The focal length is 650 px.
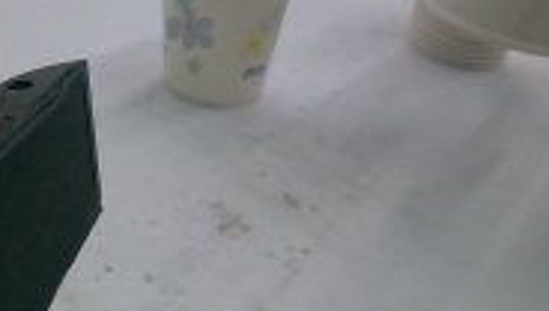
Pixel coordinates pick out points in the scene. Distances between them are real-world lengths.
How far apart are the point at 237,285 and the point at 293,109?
5.31 inches

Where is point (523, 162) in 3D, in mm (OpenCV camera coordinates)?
(129, 4, 336)

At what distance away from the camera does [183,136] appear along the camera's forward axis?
30.5 cm

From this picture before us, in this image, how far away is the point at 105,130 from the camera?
11.80 inches

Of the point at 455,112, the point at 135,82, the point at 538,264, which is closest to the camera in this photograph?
the point at 538,264

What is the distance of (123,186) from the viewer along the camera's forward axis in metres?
0.267

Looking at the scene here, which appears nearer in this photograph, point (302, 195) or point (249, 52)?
point (302, 195)

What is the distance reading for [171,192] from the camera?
26.8 cm

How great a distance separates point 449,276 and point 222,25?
0.149 metres

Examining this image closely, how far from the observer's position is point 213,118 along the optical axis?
32.3cm

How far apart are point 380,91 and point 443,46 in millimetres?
76

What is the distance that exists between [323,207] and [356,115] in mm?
88

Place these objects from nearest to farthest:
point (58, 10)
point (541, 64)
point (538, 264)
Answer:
point (538, 264)
point (58, 10)
point (541, 64)

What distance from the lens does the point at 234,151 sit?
0.302m

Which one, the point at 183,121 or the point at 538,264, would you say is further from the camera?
the point at 183,121

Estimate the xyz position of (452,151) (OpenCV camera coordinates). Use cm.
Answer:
(9.2, -0.3, 33.5)

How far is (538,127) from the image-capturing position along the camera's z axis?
375 mm

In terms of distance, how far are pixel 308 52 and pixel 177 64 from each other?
0.115 meters

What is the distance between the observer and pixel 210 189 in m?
0.274

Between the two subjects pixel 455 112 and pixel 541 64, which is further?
pixel 541 64

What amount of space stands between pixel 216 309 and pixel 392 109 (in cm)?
18.3

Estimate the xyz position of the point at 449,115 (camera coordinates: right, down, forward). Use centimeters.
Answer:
(10.0, -2.3, 36.8)

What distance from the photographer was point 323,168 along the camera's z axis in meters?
0.301
